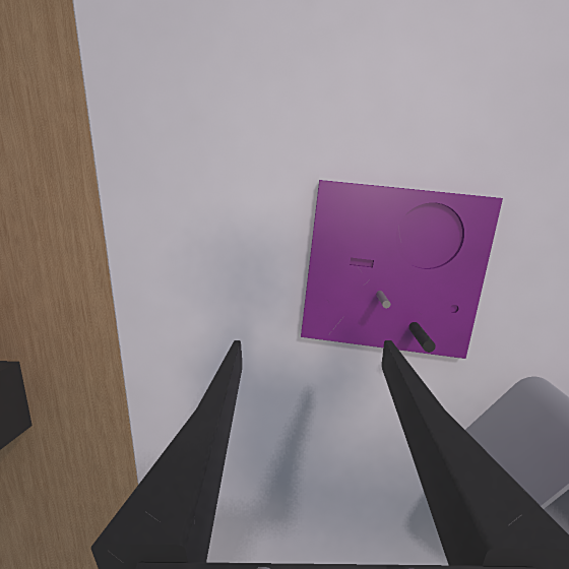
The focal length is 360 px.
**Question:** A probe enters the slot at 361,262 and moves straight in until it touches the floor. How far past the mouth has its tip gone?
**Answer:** around 4 mm

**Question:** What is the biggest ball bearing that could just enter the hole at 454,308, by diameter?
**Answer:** around 6 mm

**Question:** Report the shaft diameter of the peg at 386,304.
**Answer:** around 5 mm

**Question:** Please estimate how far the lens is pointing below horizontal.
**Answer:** around 76°

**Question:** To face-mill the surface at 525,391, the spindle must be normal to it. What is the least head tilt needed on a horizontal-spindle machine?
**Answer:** around 0°

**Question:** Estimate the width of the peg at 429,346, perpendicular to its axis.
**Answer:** around 8 mm

